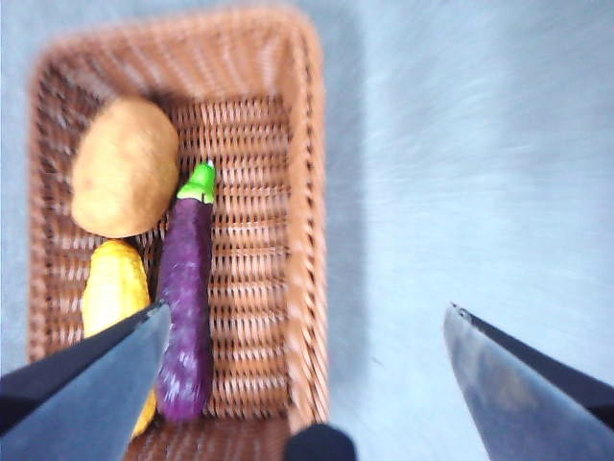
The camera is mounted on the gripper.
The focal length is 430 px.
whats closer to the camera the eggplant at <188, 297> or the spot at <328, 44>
eggplant at <188, 297>
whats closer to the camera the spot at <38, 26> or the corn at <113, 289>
corn at <113, 289>
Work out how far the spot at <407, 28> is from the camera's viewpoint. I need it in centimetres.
29.6
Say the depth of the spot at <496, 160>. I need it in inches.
11.3
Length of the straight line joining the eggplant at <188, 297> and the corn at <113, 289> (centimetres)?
5.0
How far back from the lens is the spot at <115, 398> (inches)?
3.0
